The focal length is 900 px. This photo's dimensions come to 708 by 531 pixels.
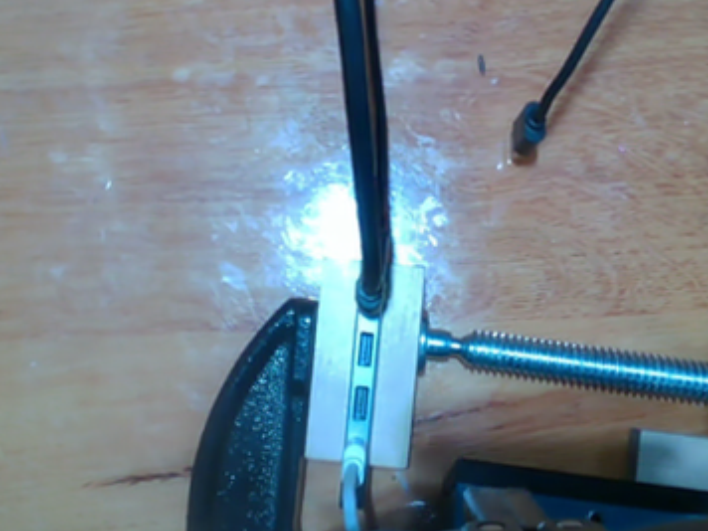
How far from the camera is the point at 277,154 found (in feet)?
1.190

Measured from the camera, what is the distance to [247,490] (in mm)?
341

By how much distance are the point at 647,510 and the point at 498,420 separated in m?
0.068

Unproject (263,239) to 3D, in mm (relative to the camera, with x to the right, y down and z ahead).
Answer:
(-36, -10, 360)

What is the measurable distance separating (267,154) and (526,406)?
0.471 feet

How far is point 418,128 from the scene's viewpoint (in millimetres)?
362

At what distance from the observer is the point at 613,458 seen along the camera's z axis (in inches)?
13.74

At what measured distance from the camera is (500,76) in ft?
1.191

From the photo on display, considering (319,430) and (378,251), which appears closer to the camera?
(378,251)

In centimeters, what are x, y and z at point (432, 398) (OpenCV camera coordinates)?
(3.1, 5.3, 35.3)

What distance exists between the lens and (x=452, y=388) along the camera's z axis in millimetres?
353

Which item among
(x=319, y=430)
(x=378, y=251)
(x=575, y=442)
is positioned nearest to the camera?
(x=378, y=251)

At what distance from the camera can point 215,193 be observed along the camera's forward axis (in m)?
0.362

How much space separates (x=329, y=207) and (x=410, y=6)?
0.087 m

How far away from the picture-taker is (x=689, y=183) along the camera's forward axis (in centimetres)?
35.8

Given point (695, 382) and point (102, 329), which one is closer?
point (695, 382)

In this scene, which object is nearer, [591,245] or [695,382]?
[695,382]

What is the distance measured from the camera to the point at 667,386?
334mm

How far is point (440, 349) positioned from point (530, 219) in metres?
0.065

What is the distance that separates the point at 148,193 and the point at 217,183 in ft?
0.093

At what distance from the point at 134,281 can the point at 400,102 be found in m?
0.129

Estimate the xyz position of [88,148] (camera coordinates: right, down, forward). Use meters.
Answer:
(-0.107, -0.047, 0.365)

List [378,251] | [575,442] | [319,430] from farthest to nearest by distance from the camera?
[575,442]
[319,430]
[378,251]
